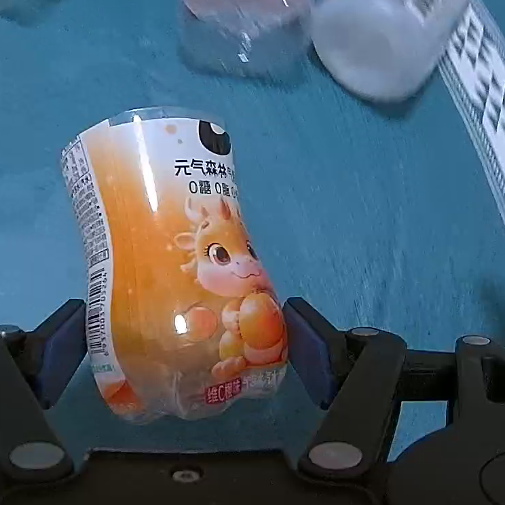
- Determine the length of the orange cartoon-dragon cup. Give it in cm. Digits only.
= 8.5
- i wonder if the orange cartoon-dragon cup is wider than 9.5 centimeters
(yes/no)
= No.
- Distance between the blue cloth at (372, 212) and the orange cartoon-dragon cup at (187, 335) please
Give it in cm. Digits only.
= 13.1
